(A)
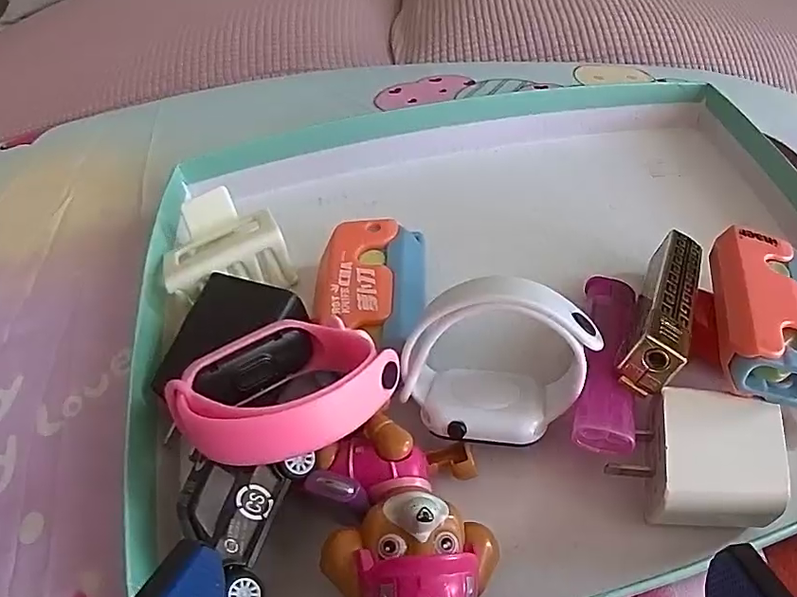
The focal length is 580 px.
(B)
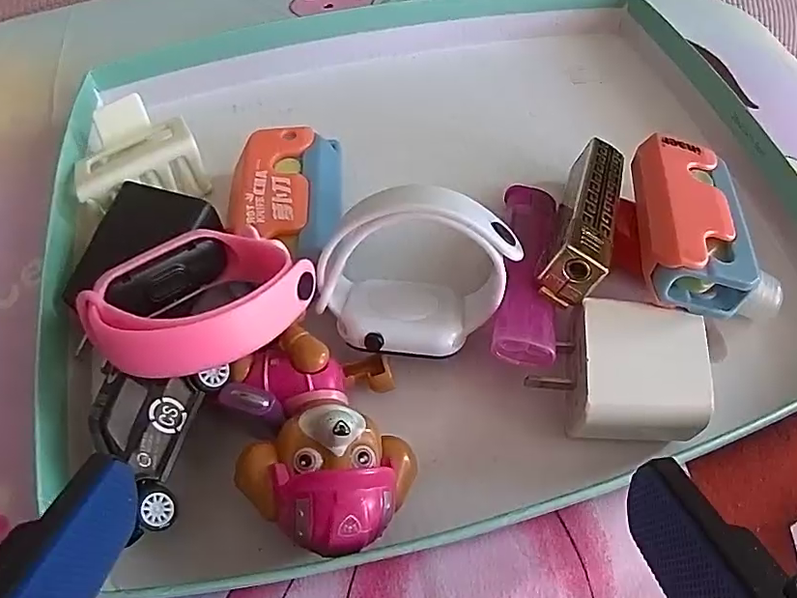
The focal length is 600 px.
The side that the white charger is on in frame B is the right.
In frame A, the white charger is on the right.
